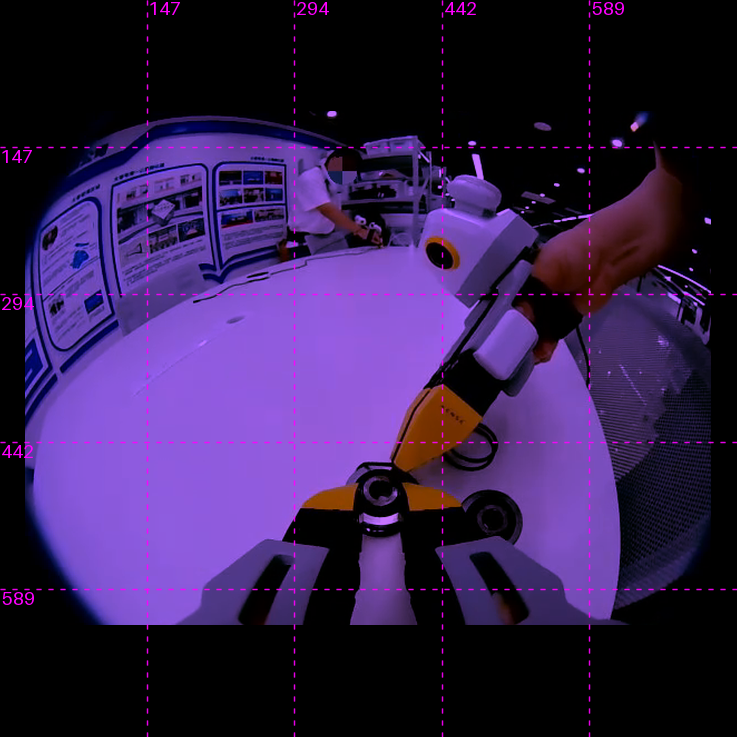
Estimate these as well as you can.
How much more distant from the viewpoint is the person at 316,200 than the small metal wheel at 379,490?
100.8 centimetres
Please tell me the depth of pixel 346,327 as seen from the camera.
34.6 centimetres
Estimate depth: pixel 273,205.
196.5 centimetres
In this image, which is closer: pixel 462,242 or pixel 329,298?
Pixel 462,242
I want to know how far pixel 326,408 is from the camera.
20.4 centimetres
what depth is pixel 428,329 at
33.1 centimetres
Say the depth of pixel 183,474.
13.7 centimetres
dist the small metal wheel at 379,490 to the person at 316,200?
151.0 centimetres
